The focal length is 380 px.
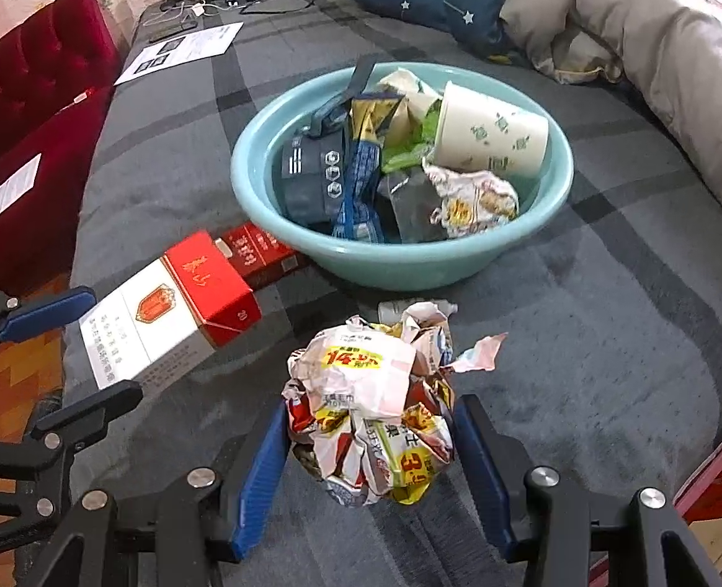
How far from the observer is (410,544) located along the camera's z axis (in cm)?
18.9

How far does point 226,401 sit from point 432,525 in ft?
0.51

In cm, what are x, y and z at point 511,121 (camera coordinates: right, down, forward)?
(10.9, -12.7, 24.6)

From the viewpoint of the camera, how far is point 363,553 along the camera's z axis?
0.18m

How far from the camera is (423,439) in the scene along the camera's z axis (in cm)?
10.5

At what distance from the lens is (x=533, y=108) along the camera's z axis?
0.29 m

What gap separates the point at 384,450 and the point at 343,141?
9.90 inches

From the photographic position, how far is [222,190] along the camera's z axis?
357mm

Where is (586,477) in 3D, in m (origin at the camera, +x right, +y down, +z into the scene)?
(0.158, 0.130, 0.214)

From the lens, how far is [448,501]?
209mm

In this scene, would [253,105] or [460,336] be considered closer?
[460,336]

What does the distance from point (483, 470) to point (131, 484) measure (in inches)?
9.14

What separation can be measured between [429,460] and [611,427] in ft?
0.69

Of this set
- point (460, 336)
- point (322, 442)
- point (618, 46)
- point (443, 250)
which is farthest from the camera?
point (618, 46)

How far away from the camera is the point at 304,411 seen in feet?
0.36

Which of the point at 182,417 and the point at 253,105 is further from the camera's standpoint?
the point at 253,105

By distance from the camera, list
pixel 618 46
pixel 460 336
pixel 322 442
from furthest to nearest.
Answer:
pixel 618 46
pixel 460 336
pixel 322 442

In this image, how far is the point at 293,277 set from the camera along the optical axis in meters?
0.30

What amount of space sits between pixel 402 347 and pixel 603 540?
8.1cm

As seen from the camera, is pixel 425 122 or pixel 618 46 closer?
pixel 425 122

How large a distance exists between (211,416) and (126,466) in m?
0.07

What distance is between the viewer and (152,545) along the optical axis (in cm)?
5.9

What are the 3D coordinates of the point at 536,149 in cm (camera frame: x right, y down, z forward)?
(12.6, -10.5, 24.3)
